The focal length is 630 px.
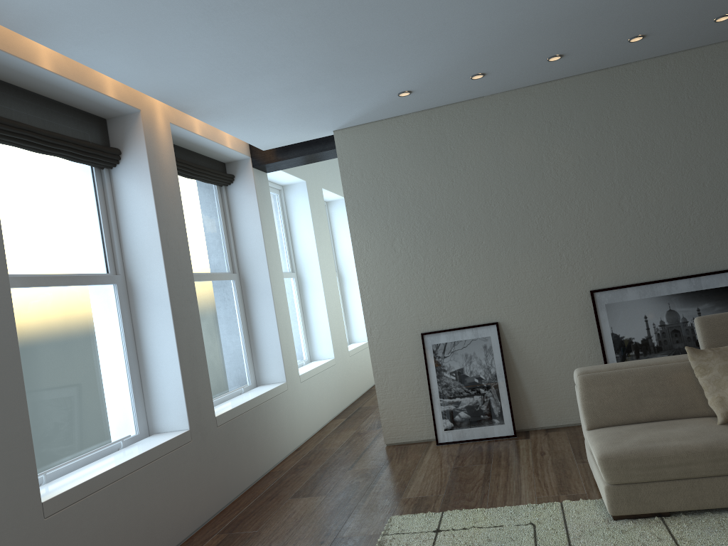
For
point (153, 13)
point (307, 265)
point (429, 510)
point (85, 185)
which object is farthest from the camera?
point (307, 265)

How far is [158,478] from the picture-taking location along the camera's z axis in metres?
4.02

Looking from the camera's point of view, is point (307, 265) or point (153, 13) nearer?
point (153, 13)

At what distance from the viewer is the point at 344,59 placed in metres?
4.22

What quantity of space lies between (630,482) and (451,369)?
7.97 ft

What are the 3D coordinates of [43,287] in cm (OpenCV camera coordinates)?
(-193, 9, 379)

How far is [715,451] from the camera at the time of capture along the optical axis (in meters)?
3.21

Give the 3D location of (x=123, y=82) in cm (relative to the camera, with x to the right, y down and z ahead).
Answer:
(-152, -121, 399)

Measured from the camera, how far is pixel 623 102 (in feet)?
17.6

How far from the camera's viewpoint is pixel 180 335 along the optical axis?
180 inches

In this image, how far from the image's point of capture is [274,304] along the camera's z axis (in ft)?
21.1

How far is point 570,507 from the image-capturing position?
11.9 ft

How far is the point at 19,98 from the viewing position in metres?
3.79

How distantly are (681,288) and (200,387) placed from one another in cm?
397

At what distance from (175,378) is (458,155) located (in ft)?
10.2

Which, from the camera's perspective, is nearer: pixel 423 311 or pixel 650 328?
pixel 650 328

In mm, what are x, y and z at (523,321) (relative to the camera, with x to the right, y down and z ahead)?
(1411, 431, 5574)

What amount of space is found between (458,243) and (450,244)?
8cm

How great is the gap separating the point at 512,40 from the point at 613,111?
4.92ft

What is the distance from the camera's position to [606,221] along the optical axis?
5.41 meters

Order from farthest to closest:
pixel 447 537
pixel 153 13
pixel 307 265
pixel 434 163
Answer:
1. pixel 307 265
2. pixel 434 163
3. pixel 447 537
4. pixel 153 13

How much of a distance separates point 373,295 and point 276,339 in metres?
1.20

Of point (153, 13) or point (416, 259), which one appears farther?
point (416, 259)
